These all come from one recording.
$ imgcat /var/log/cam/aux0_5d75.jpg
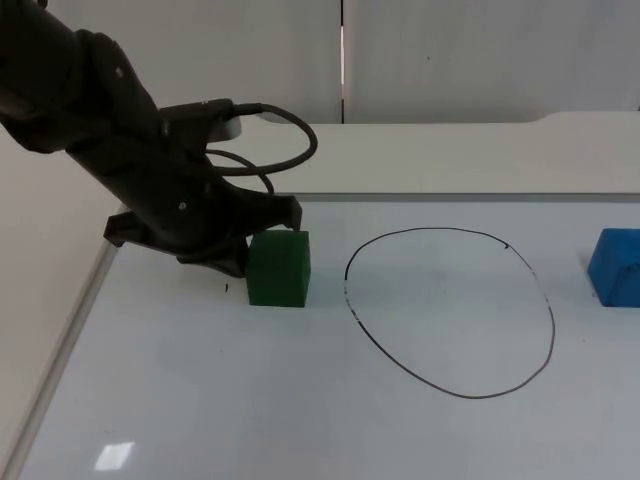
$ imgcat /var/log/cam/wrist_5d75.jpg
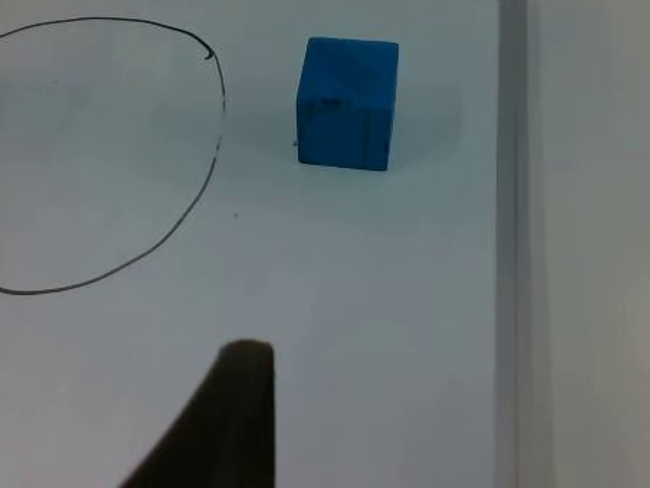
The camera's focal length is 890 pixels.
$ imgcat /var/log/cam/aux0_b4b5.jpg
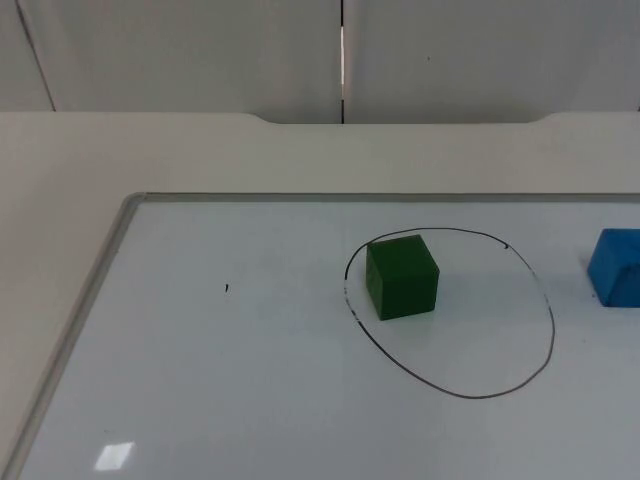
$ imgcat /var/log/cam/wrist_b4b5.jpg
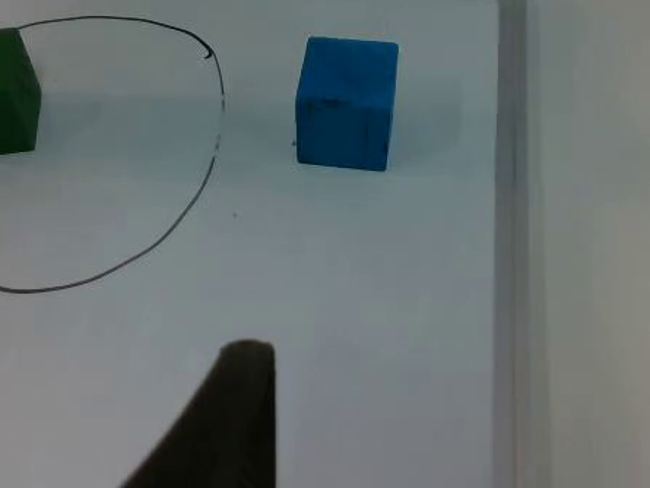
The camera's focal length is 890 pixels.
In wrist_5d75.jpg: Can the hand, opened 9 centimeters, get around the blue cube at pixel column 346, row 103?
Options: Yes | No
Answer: Yes
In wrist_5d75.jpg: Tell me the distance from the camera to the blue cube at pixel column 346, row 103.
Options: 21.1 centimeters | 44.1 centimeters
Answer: 44.1 centimeters
